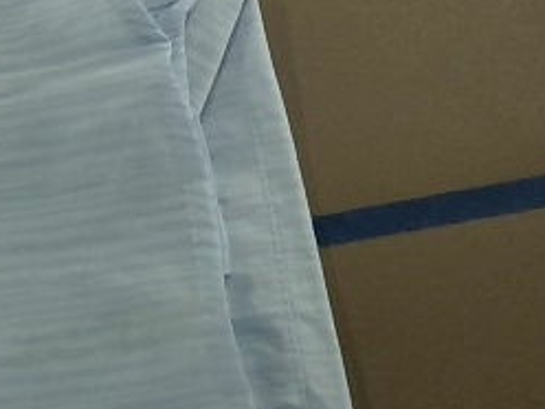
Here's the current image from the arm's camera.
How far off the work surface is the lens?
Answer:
About 31.2 cm
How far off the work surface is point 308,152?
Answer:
About 0.0 cm
